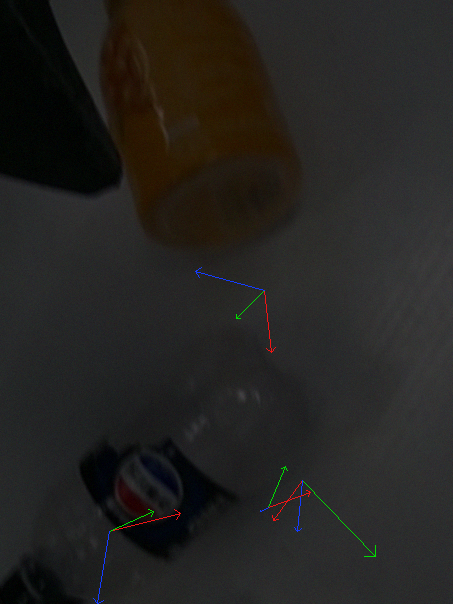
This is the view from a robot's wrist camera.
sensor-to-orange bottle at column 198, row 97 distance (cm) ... 27
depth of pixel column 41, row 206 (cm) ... 35
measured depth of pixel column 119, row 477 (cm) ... 28
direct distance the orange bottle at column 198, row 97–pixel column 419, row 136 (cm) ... 10
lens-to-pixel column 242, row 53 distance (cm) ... 29
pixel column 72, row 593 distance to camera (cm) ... 30
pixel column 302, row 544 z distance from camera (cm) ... 32
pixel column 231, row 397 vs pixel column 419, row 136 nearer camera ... pixel column 231, row 397
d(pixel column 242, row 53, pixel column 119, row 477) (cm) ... 16
